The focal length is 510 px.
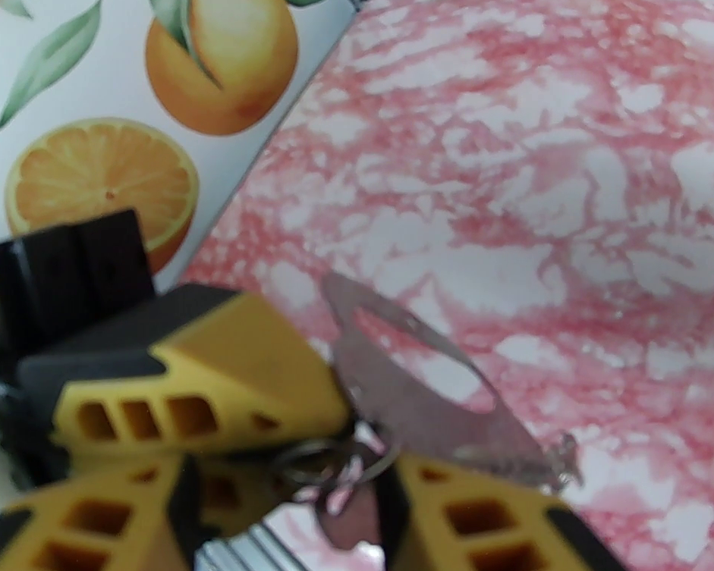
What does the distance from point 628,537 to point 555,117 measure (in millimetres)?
384

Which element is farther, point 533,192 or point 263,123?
point 263,123

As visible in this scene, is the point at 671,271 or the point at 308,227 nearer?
the point at 671,271

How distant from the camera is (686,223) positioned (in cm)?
33.9

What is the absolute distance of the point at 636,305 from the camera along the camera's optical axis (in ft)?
1.13

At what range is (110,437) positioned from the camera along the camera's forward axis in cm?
9.8

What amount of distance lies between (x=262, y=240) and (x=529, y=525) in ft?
1.92

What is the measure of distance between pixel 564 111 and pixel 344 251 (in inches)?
10.87

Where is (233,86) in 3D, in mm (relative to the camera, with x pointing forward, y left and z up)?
(741, 191, 313)

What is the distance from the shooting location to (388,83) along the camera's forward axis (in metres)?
0.62

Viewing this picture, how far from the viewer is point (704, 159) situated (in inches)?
13.54

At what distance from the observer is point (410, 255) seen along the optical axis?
1.619ft

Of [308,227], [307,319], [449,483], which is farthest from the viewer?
[308,227]

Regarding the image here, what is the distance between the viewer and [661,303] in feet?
1.09

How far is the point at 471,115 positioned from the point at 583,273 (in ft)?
0.75

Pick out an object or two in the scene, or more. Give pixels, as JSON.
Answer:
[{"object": "keyring", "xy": [388, 401]}, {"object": "silvery key", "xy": [345, 524]}]

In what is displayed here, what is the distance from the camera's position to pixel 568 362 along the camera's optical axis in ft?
1.19

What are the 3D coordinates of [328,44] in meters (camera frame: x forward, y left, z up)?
(0.827, 0.041, 0.425)
